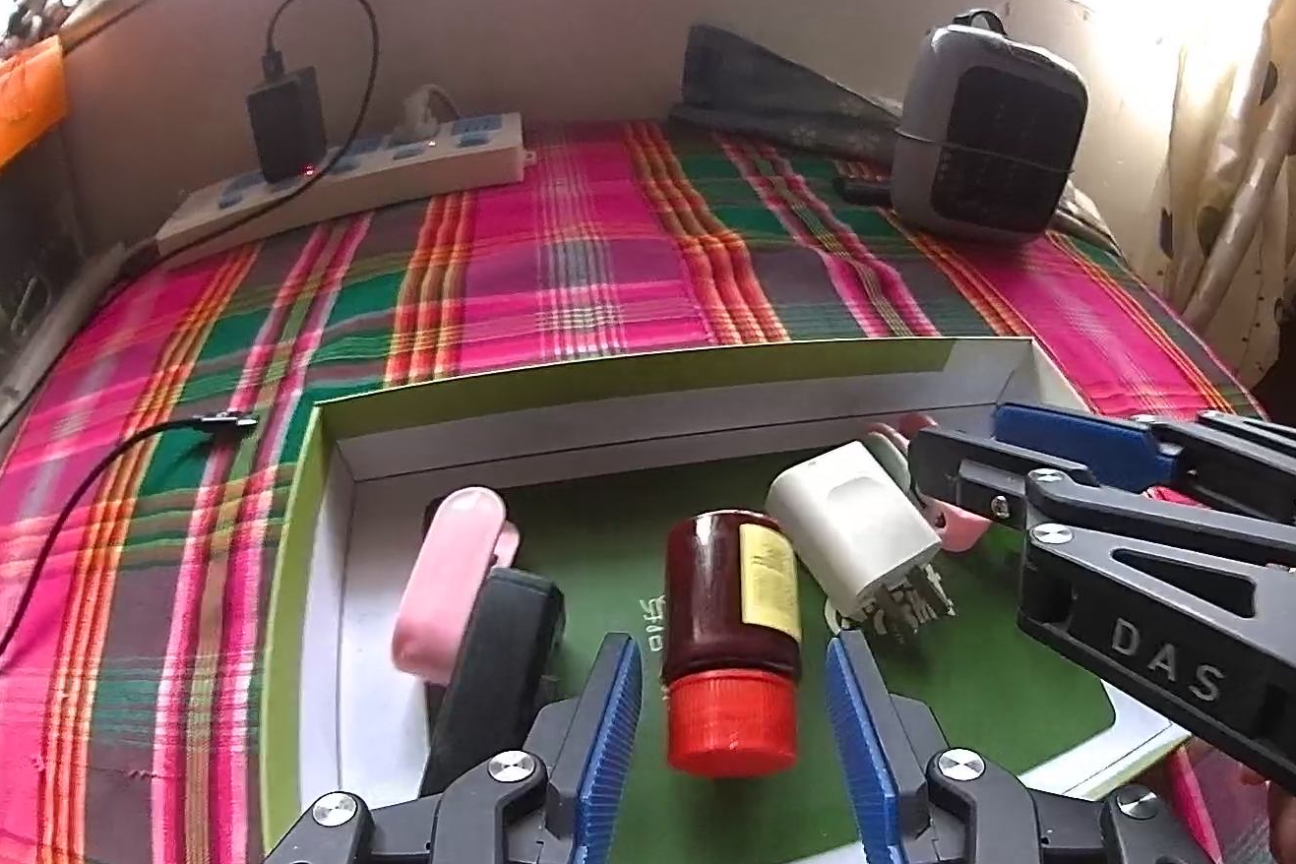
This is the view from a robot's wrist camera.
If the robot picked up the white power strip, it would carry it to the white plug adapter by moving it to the right in the frame.
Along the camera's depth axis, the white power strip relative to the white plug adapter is farther.
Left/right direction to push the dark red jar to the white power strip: left.
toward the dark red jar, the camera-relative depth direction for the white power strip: closer
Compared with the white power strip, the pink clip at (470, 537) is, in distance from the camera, closer.
